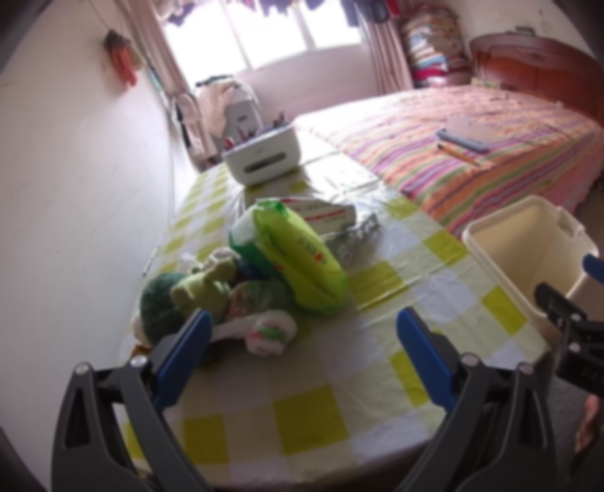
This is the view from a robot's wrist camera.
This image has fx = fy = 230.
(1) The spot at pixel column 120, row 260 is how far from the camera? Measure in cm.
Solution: 60.6 centimeters
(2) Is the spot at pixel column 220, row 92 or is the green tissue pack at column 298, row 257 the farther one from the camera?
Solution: the spot at pixel column 220, row 92
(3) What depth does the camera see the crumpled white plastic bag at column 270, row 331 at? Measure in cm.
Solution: 18.9 centimeters
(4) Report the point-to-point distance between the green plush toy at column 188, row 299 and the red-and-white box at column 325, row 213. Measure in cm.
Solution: 19.2 centimeters
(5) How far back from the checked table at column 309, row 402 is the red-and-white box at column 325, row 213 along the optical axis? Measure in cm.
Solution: 12.4 centimeters
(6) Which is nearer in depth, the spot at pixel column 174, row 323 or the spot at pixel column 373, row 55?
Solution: the spot at pixel column 174, row 323
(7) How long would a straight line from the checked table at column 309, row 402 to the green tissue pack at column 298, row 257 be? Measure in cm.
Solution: 13.3 centimeters
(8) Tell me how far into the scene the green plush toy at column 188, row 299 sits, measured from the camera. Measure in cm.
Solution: 19.6 centimeters
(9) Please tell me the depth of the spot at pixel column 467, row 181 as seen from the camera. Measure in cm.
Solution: 34.3 centimeters
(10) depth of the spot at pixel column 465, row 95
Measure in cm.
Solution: 98.1 centimeters
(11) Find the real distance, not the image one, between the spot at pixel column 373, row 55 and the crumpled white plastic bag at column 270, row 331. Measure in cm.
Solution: 322.1 centimeters
